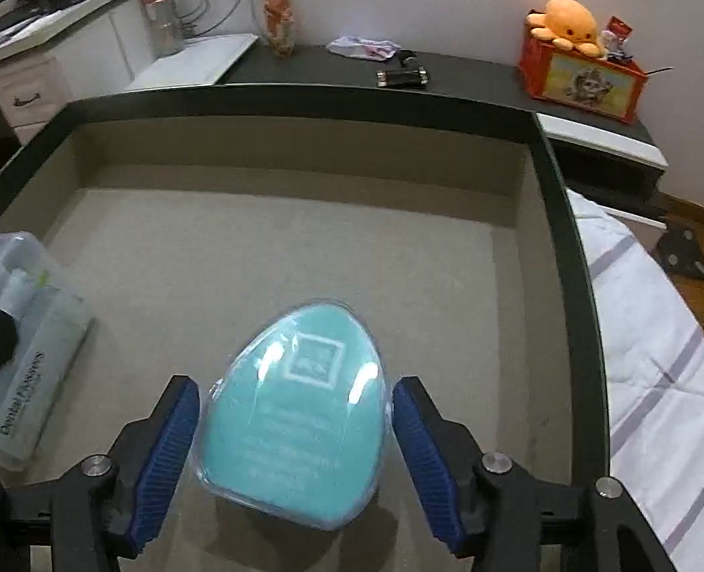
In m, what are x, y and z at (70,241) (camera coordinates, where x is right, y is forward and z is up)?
(-0.163, 0.199, 0.026)

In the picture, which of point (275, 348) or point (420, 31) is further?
point (420, 31)

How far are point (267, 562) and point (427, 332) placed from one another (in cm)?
10.8

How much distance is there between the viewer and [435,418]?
0.306ft

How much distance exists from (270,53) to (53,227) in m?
1.07

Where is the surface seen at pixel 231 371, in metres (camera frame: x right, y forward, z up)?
(-0.035, 0.115, -0.025)

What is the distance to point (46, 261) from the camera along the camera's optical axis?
0.439ft

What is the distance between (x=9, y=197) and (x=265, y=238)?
0.503 feet

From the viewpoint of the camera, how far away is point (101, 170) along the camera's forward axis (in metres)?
0.23

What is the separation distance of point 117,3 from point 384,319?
1191 mm

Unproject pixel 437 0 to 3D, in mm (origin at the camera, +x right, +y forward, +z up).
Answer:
(269, 932, 786)

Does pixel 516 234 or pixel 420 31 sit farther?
pixel 420 31

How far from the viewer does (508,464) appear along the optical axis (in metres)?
0.07

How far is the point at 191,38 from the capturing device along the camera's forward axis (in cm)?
109.4

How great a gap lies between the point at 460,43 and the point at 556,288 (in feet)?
3.80

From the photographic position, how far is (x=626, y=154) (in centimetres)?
79.8

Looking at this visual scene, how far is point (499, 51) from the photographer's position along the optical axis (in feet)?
3.33

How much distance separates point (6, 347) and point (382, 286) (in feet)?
0.49

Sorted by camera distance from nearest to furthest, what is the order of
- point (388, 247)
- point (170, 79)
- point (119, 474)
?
point (119, 474) → point (388, 247) → point (170, 79)

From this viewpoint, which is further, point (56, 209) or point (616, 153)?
point (616, 153)

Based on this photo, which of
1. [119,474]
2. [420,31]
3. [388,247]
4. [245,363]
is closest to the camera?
[119,474]

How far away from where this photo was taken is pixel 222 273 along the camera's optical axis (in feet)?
0.61

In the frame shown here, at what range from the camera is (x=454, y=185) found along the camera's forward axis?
21.0 cm
